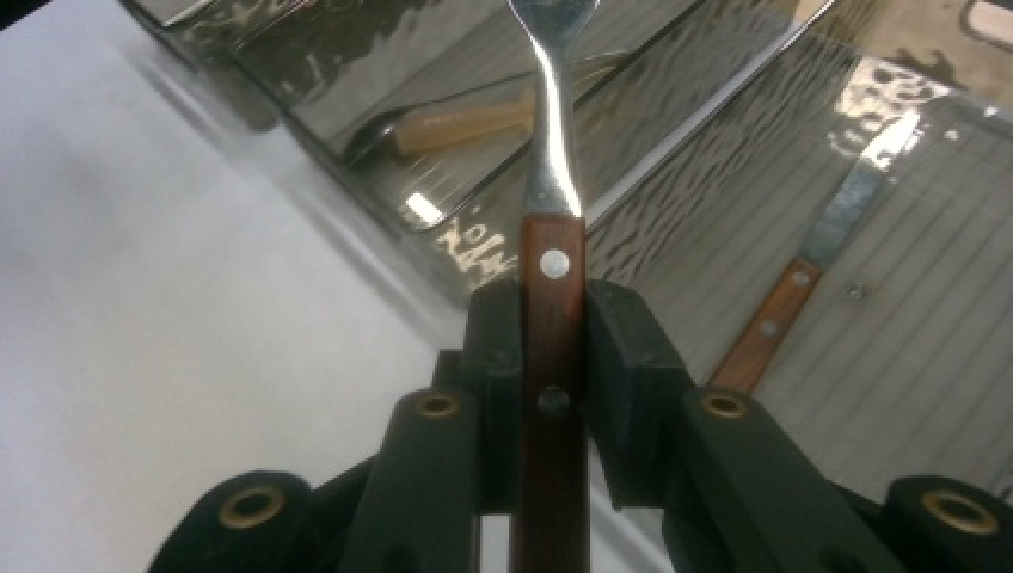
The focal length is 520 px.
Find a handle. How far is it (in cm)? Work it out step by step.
Location: (737, 376)
Opposite edges: (751, 318), (782, 339)
Size in pixels = √((782 - 751)² + (339 - 318)²) = 37 px
Physical size ≈ 1.5 cm
Distance from the camera = focal length × physical size / size in pixels = 520 × 1.5 / 37 = 21.1 cm
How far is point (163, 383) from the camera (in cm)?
25.7
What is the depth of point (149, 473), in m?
0.24
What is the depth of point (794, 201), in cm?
24.6
